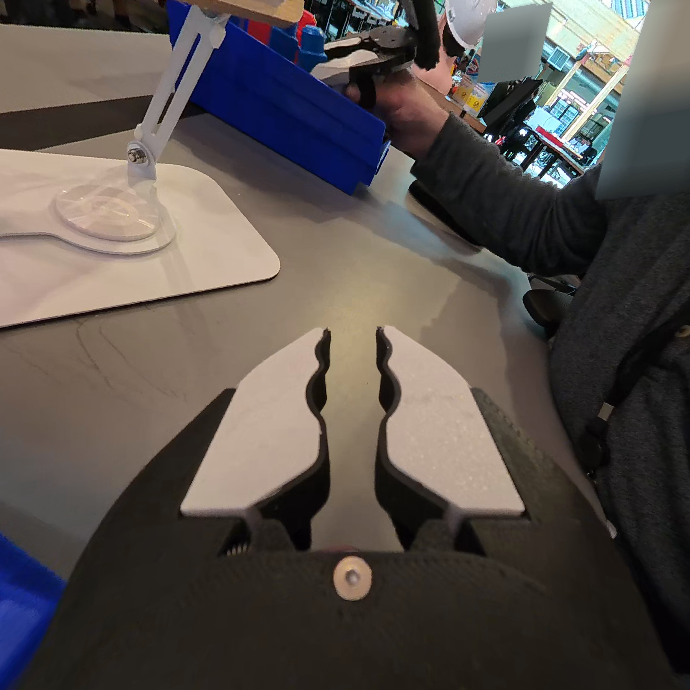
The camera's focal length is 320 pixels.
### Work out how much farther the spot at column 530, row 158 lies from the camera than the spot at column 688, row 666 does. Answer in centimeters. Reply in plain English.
Roughly 464.1 cm.

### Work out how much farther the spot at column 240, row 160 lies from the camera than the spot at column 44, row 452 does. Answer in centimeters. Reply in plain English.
Roughly 25.5 cm.

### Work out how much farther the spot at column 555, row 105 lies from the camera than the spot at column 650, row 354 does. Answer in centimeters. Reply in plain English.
Roughly 468.9 cm.

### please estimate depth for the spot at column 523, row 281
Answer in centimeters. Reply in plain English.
I'd say 57.4 cm.

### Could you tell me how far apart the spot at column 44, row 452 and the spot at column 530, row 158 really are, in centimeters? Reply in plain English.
Just about 629.5 cm.

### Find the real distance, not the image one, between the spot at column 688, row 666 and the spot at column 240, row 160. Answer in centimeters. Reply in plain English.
About 65.6 cm.

